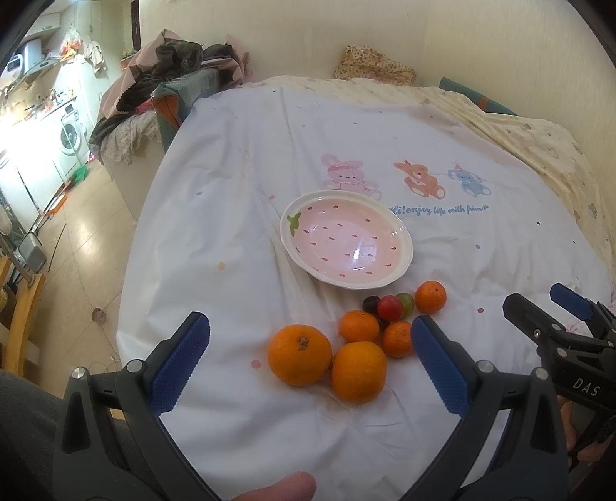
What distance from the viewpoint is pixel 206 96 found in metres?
0.569

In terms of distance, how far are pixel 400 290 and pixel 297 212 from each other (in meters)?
0.194

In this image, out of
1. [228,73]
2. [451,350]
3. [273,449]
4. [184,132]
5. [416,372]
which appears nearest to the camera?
[451,350]

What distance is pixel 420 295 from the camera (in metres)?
0.279

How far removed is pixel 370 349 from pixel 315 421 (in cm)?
9.0

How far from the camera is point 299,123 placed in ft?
1.927

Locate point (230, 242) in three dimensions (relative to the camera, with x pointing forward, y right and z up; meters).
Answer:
(0.311, -0.108, 0.007)

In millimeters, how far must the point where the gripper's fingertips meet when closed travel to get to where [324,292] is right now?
167

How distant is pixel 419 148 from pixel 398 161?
0.134m

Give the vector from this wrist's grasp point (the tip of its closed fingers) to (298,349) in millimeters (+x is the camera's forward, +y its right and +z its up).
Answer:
(68, -10, -57)

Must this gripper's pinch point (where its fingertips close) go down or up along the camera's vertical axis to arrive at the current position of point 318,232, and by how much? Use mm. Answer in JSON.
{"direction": "up", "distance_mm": 58}

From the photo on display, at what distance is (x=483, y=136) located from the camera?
0.698m

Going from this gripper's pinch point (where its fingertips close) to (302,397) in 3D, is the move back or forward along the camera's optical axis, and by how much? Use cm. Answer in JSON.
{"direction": "forward", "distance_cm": 6.8}

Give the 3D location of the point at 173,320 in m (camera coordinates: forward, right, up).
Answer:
(0.232, -0.156, -0.085)

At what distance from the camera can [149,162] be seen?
2.120 feet

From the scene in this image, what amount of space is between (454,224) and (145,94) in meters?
0.944

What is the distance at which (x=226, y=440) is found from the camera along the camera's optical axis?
153 mm

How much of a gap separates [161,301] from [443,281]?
388mm

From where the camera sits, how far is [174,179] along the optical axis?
38.1 centimetres

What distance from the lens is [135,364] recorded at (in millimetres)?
61

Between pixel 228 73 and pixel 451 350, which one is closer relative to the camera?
pixel 451 350

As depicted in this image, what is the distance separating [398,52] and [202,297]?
1960mm

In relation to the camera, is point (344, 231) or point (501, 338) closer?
point (501, 338)

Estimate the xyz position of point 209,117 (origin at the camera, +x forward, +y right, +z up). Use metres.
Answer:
(0.457, -0.233, 0.301)

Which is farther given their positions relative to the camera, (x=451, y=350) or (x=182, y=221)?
(x=182, y=221)

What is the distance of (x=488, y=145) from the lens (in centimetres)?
63.2

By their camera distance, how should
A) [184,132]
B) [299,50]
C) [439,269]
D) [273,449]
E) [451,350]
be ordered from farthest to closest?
[299,50], [184,132], [439,269], [273,449], [451,350]
